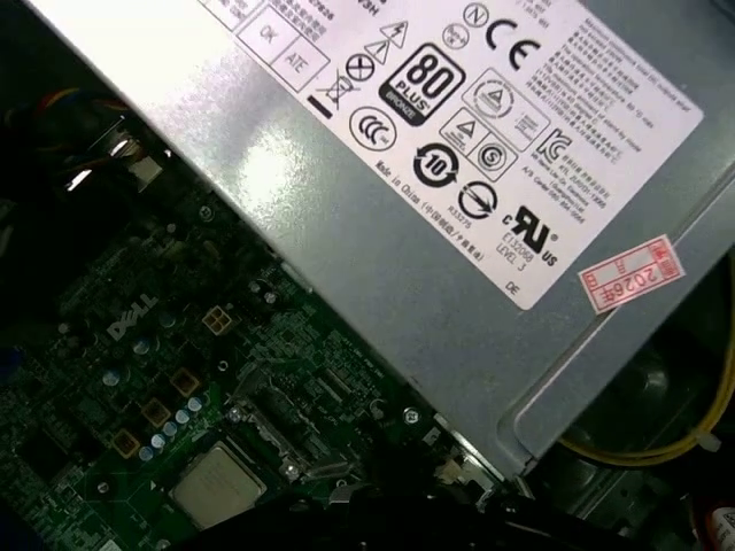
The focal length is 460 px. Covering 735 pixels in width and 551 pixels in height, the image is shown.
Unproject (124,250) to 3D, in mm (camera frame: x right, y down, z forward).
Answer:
(-112, -14, 210)

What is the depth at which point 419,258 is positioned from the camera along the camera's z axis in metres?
0.068

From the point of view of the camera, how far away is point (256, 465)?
20.0 cm

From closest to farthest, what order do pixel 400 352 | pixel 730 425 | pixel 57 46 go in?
pixel 400 352 < pixel 57 46 < pixel 730 425

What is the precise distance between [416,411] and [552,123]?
0.159 metres

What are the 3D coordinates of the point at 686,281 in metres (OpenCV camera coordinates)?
(0.048, 0.000, 0.068)

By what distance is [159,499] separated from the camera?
0.660ft

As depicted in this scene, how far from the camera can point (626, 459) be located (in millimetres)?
155

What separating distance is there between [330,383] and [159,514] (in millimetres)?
95

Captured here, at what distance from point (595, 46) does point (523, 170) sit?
2.3cm

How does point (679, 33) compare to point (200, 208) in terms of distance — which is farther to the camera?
point (200, 208)

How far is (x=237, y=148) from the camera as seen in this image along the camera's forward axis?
0.070m

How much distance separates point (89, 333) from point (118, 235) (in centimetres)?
4.7

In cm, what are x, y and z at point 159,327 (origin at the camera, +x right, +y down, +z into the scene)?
(-9.5, 2.1, 20.8)

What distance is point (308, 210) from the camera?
0.226 feet

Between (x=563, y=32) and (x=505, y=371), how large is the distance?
5.4 centimetres

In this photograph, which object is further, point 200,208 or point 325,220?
point 200,208

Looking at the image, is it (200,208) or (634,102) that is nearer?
(634,102)

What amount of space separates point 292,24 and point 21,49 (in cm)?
10.1

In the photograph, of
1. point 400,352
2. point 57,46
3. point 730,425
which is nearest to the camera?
point 400,352

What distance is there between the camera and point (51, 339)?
0.206 m

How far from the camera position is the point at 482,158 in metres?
0.069

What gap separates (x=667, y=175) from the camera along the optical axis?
69mm
